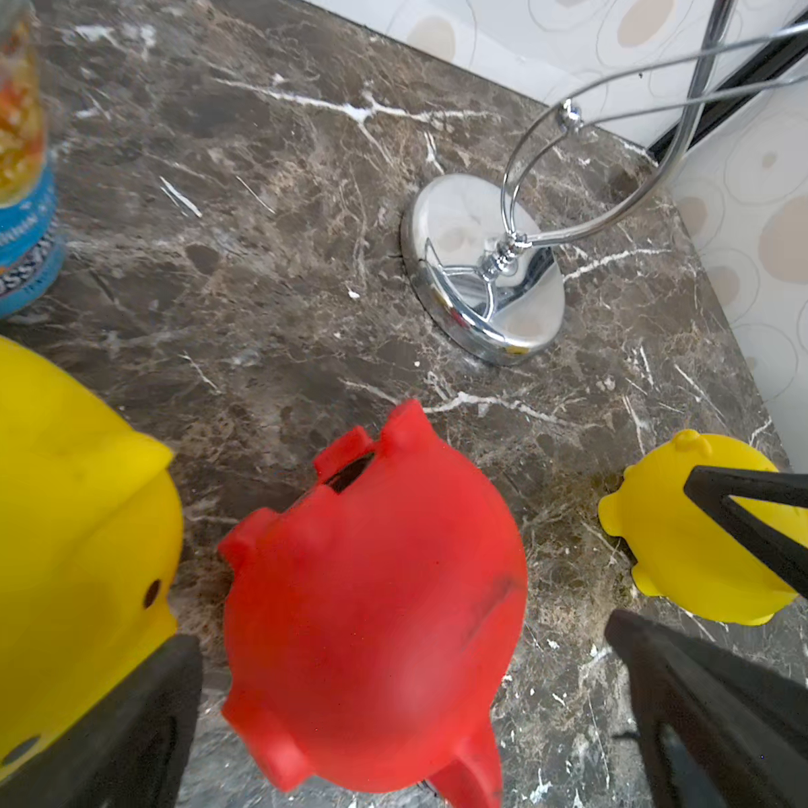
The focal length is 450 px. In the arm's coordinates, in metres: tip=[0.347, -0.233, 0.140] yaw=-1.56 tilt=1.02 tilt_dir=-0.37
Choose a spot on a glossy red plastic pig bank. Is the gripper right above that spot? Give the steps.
Glossy red plastic pig bank: at (372, 561)
Spot straight below the gripper: (344, 654)
Offset right in the picture ≈ 0.006 m
Offset up in the picture ≈ 0.022 m
Picture right, in the arm's axes = (cos(yaw), sin(yaw)) = (cos(-1.56), sin(-1.56)) = (0.011, -1.000)
Picture up, in the arm's axes = (-sin(yaw), cos(yaw)) = (1.000, 0.011)
Move = offset right · picture right + offset up · picture up = 0.006 · (0.011, -1.000) + 0.022 · (1.000, 0.011) = (0.022, -0.006) m
Target = tip + move = (0.347, -0.233) + (0.022, -0.006) = (0.369, -0.239) m
Length of the move = √(0.022² + (-0.006)²) = 0.023 m
Lined up (within 0.02 m)? 0.023 ≥ 0.02, so no
